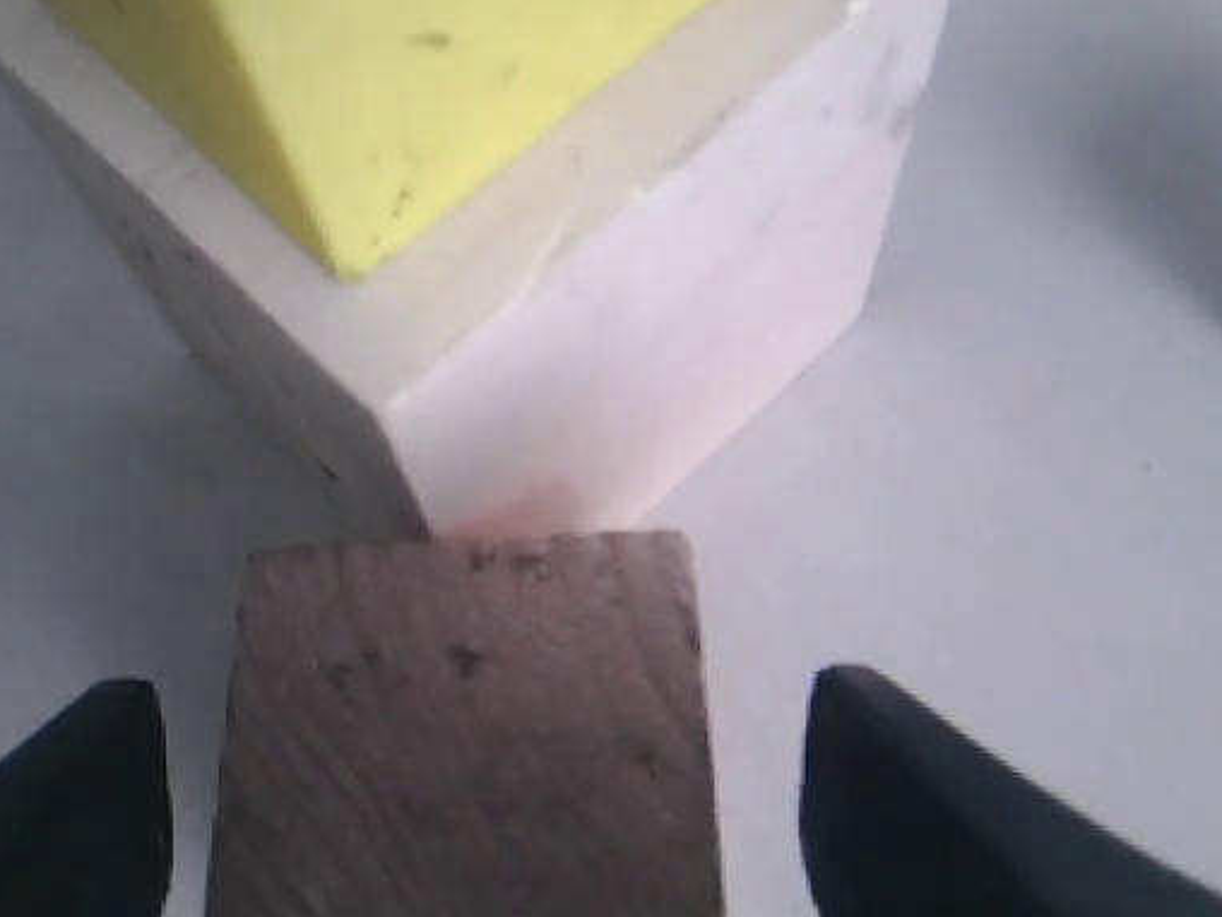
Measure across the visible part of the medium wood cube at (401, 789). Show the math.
Real size ≈ 4.9 cm
Edge pixels: (221, 789), (714, 791)
Apparent size = √((714 − 221)² + (791 − 789)²) = 493 px
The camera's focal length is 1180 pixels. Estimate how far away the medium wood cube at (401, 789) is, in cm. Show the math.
Depth = focal length × real size / apparent size = 1180 × 4.9 / 493 = 11.7 cm
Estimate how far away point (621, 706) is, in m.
0.118
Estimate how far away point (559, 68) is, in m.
0.110
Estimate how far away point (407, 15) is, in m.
0.093
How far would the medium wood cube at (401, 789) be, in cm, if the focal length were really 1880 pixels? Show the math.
Depth = focal length × real size / apparent size = 1880 × 4.9 / 493 = 18.7 cm
